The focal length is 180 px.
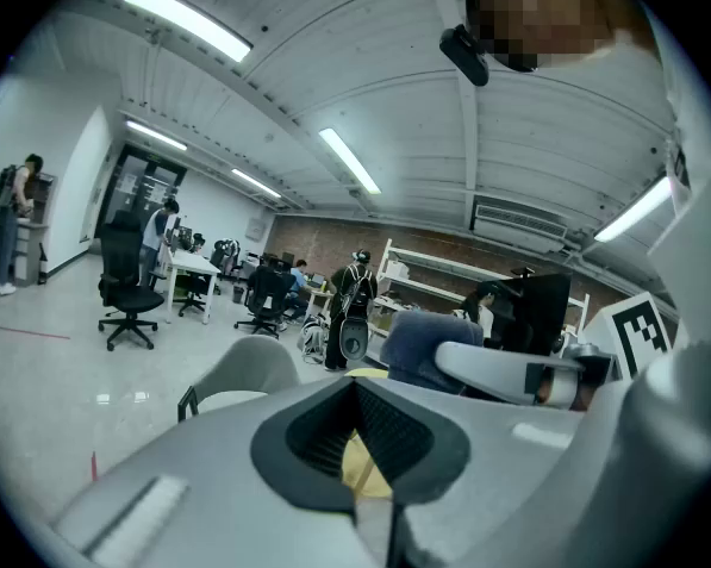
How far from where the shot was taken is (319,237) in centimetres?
429.7

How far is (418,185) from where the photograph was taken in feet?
7.149

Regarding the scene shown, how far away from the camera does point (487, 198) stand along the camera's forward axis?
1.881m

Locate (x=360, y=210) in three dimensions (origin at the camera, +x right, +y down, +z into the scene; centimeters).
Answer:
(10.9, -162.6, 379.3)

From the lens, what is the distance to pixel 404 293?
9.914 ft

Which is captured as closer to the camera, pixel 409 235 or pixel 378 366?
pixel 378 366

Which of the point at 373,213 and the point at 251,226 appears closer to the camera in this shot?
the point at 373,213

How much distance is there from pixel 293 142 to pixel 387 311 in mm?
2927

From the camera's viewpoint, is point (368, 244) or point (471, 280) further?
point (368, 244)

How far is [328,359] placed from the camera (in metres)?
2.078

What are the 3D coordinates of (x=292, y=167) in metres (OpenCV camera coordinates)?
(-1.161, -2.187, 2.912)

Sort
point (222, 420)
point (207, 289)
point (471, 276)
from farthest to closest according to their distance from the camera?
point (471, 276), point (207, 289), point (222, 420)

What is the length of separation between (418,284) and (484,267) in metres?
1.181

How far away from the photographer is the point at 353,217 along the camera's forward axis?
3.783m

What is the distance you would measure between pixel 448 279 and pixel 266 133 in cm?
358.8

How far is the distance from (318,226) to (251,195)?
218.1 cm

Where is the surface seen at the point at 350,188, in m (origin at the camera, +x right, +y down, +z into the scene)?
(-0.071, -1.548, 2.724)

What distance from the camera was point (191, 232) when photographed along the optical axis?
7.384 feet

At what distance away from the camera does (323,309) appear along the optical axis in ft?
11.996

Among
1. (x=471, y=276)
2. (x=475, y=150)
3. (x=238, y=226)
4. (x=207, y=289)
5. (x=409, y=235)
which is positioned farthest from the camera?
(x=238, y=226)

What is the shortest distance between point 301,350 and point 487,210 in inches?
121.60

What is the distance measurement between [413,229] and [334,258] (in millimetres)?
1791

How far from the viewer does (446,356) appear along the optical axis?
128 mm
